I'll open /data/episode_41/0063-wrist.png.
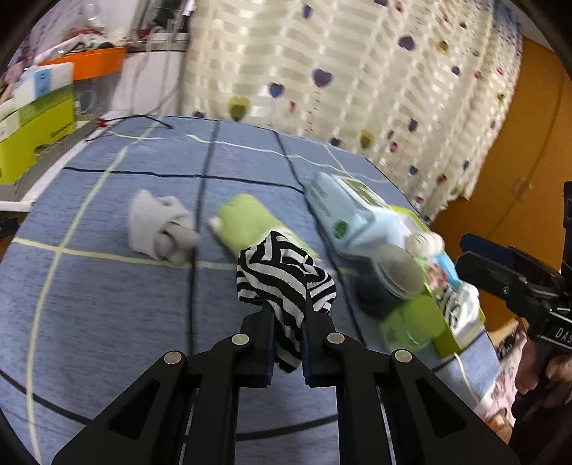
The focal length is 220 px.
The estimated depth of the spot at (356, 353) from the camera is 6.9 cm.
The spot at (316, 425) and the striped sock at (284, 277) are 13.4 cm apart.
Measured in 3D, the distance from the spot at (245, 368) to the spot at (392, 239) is 25.5 cm.
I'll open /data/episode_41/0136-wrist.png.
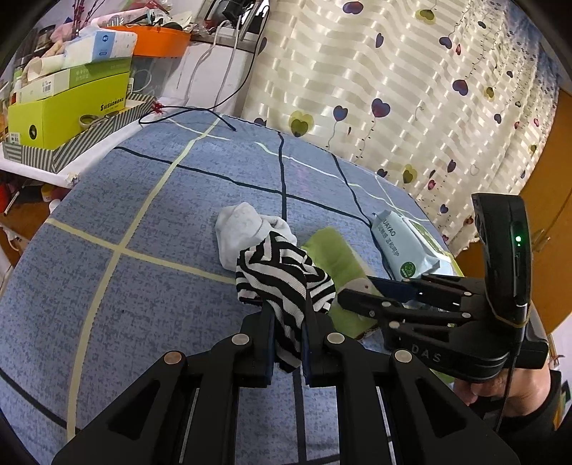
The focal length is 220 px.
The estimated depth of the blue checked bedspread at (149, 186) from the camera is 21.9 cm.
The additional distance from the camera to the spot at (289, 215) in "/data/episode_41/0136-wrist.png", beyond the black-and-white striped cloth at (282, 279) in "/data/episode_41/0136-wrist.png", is 17.9 cm.
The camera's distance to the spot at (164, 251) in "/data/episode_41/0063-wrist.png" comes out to 17.5 cm.
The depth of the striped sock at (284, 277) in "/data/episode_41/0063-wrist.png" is 11.0 cm.
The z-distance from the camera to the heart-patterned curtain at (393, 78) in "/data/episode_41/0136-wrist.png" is 48.2 cm.
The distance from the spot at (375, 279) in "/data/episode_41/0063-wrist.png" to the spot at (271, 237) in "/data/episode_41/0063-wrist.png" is 13.0 cm.
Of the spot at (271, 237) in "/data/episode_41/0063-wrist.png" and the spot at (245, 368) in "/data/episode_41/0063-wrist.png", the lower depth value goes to the spot at (245, 368) in "/data/episode_41/0063-wrist.png".
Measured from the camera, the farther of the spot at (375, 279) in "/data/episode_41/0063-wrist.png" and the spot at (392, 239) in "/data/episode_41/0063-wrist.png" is the spot at (392, 239) in "/data/episode_41/0063-wrist.png".
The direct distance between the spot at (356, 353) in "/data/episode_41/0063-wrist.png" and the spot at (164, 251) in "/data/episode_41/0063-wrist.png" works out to 17.3 cm.
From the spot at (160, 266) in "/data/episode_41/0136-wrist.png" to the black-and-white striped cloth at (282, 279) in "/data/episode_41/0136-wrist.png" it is 11.7 cm.
